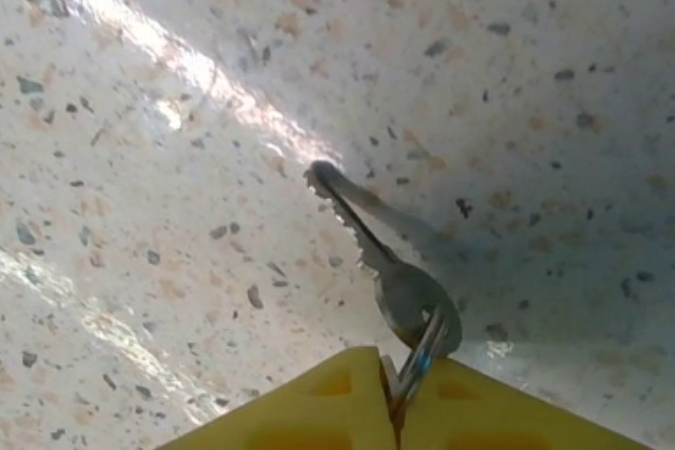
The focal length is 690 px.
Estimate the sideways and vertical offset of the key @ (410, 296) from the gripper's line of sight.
0.1cm to the right; 0.9cm up

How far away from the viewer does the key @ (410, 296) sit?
9.7cm

